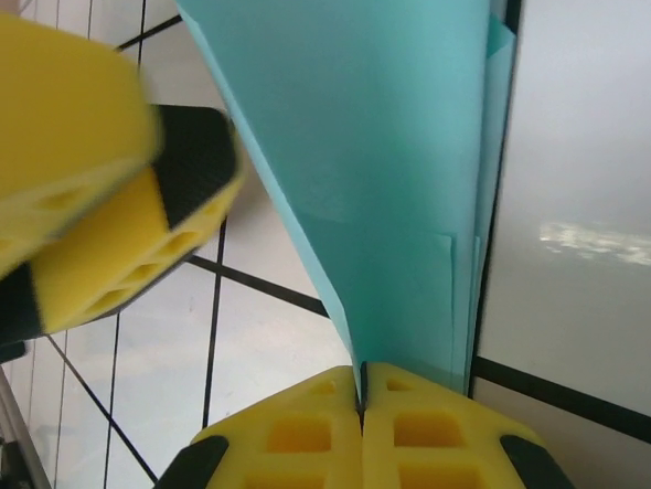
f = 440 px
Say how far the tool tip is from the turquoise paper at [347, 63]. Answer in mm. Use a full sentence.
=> The distance separating the turquoise paper at [347, 63] from the fingertips is 71 millimetres.
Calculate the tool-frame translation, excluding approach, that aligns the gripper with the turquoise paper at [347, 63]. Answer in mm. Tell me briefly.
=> Move 3 millimetres to the left and 62 millimetres up.
